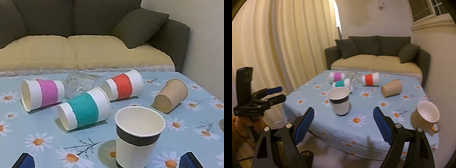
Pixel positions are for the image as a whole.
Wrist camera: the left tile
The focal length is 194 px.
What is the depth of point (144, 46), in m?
1.144
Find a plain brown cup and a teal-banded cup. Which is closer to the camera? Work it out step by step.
Plain brown cup: pixel (171, 95), depth ≈ 45.3 cm
Teal-banded cup: pixel (84, 112), depth ≈ 36.2 cm
Depths: 36.2 < 45.3
Closer to the camera: teal-banded cup
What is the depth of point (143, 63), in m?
1.009
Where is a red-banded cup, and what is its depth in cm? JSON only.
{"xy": [123, 85], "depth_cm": 47.9}
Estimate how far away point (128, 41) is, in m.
1.132
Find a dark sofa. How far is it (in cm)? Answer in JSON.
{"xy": [69, 33], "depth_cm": 133.5}
